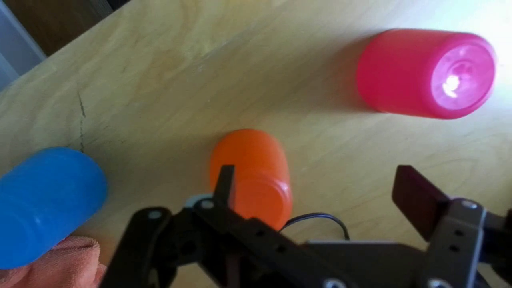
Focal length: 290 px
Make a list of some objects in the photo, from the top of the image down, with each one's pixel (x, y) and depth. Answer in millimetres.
pink plastic cup: [429, 73], 191 mm
orange plastic cup: [262, 191], 203 mm
blue plastic cup: [46, 197], 211 mm
orange cloth: [73, 262], 266 mm

